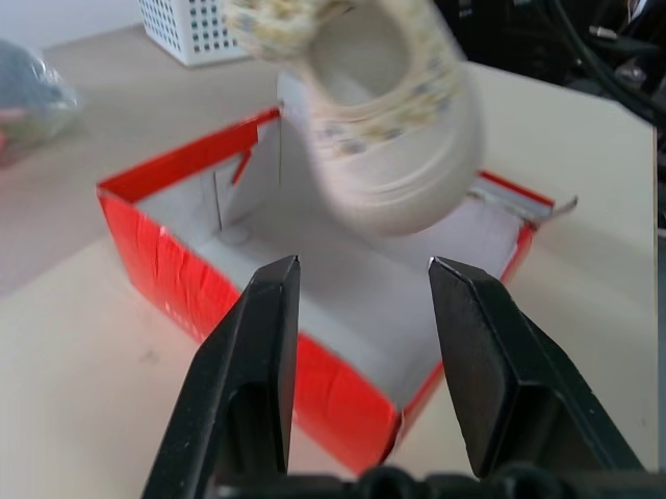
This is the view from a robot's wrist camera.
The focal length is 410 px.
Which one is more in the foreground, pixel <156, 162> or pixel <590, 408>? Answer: Pixel <590, 408>
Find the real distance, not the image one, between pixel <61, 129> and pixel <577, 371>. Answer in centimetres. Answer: ~42.8 cm
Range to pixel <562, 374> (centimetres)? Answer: ~6.4 cm
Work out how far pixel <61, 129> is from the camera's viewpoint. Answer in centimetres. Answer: ~36.1 cm
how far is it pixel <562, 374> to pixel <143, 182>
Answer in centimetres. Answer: ~22.3 cm
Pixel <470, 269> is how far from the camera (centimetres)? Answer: ~8.7 cm
